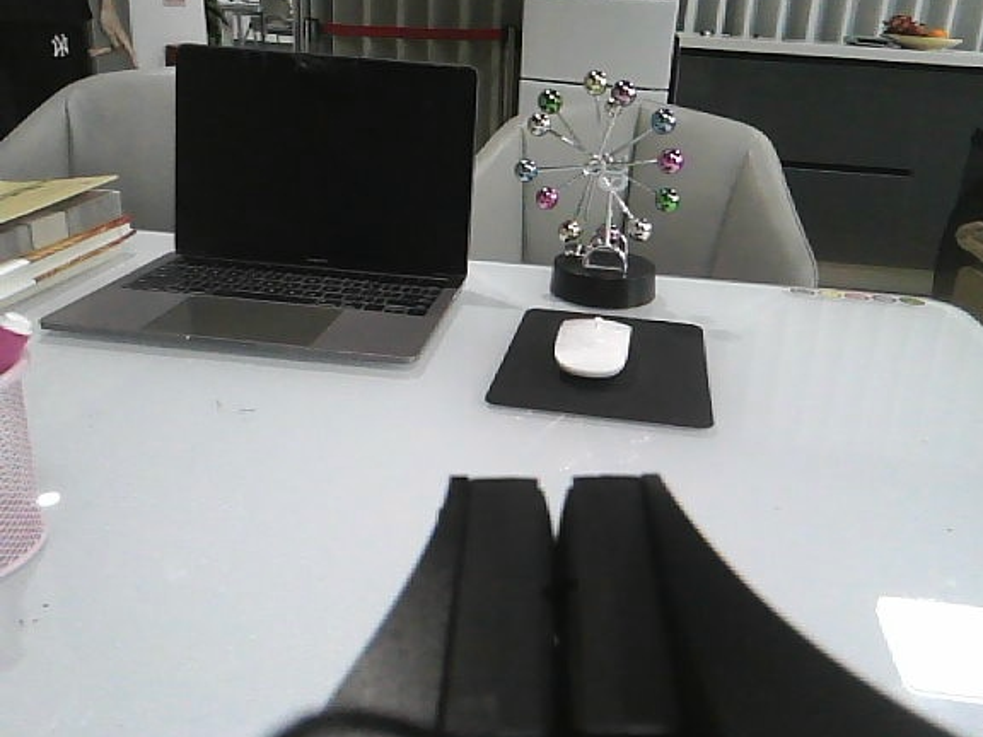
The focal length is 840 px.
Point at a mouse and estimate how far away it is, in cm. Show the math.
Position in the image: (589, 345)
Edges: (555, 348), (628, 348)
Apparent span = 628 - 555 = 73 px
Real span ≈ 5.7 cm
Depth = focal length × real span / apparent span = 840 × 5.7 / 73 = 65.6 cm
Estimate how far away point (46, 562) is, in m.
0.415
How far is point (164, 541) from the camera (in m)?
0.435
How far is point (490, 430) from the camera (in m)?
0.566
